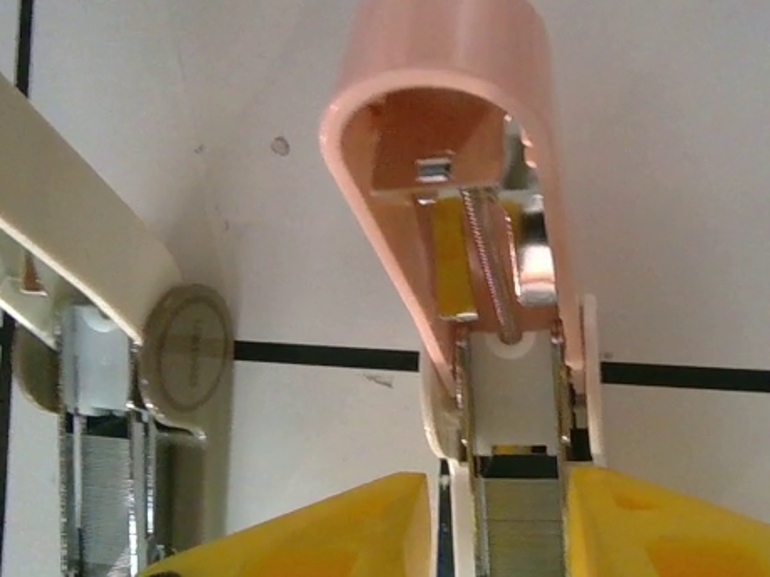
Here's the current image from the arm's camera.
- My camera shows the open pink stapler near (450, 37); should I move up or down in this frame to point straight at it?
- Up from the camera's view.
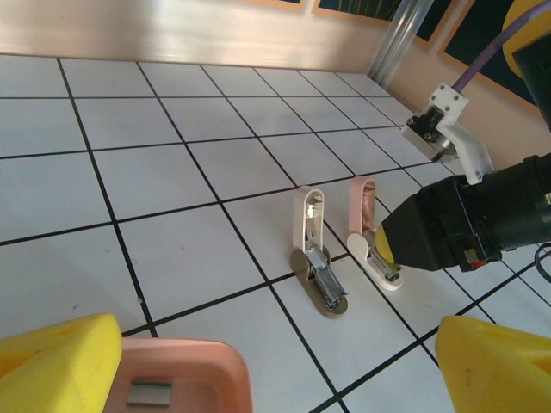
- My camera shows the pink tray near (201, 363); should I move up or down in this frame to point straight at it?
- Down from the camera's view.
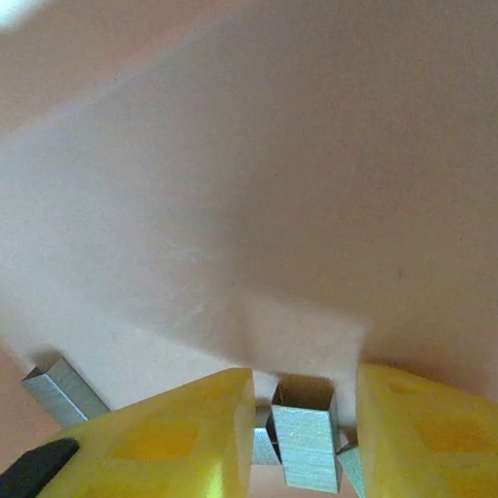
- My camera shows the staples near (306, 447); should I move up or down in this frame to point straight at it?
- Down from the camera's view.
